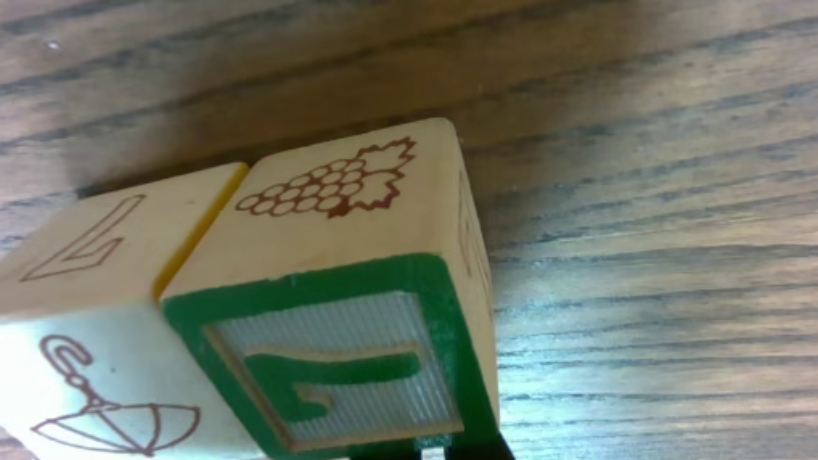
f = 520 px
Seen from the gripper's frame, the fingertips reach the cube at column 328, row 295 by moving 1.1 cm to the left, 4.3 cm up and 3.0 cm back.
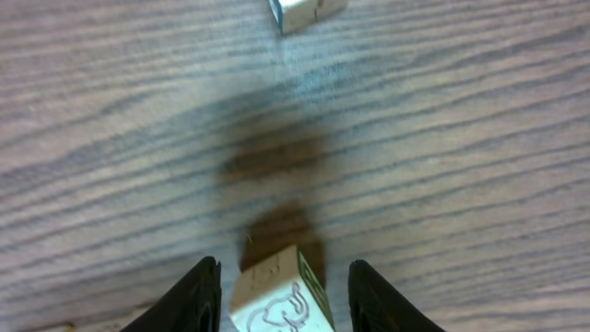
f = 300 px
Seen from the gripper's frame, the fingertips reach the cube at column 279, row 300 by moving 0.4 cm to the left, 1.2 cm down and 0.0 cm forward.
